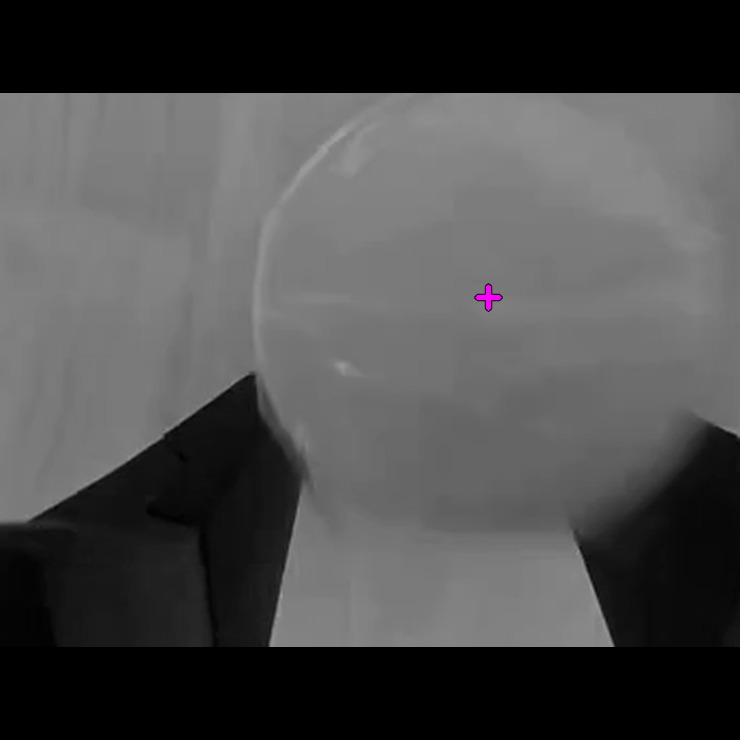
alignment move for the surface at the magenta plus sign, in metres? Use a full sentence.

For a straight-on approach to the surface at the magenta plus sign, shift the end effector 0.004 meters right and 0.027 meters up.

